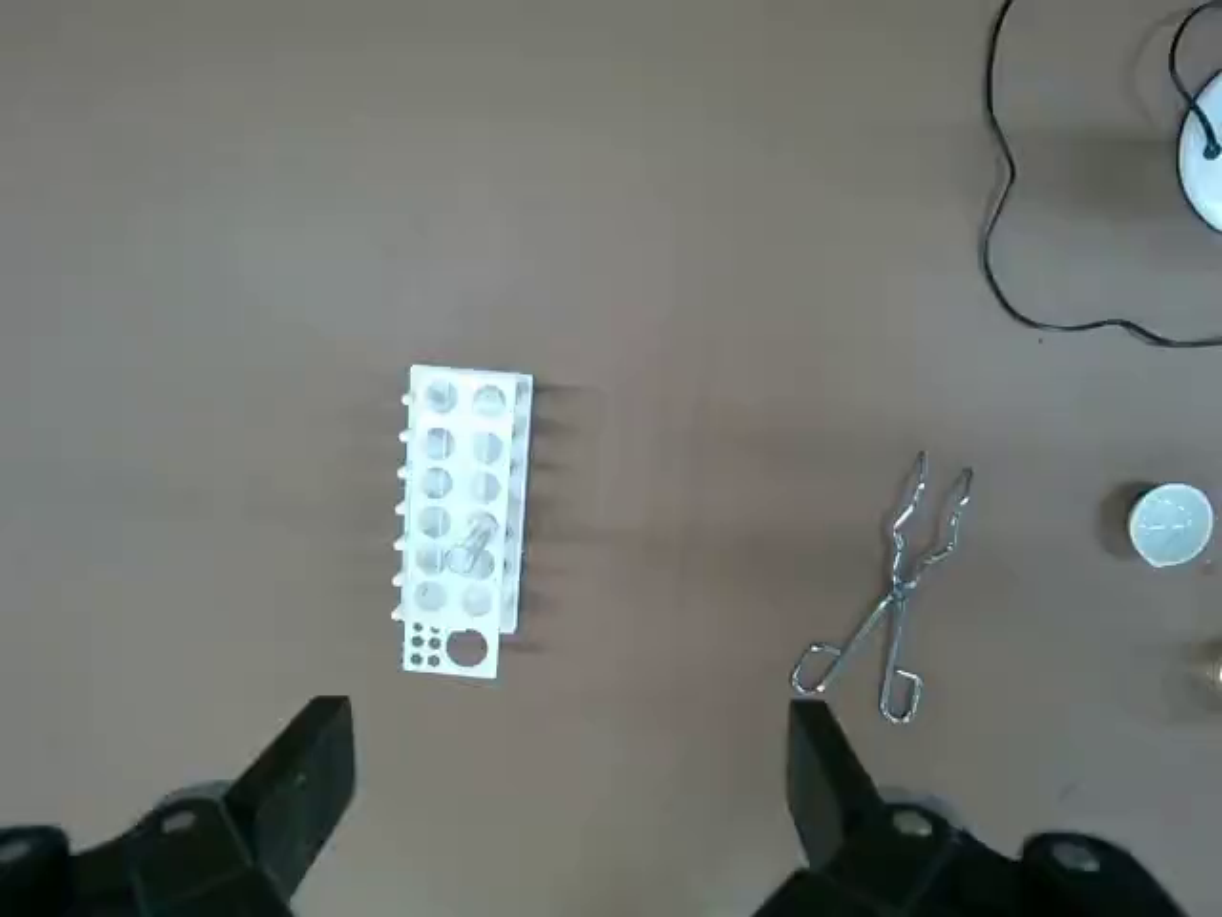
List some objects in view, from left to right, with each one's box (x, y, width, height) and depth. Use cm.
- white plastic test tube rack: [391, 365, 142, 313], 51.9 cm
- small white bowl: [1128, 483, 86, 84], 59.2 cm

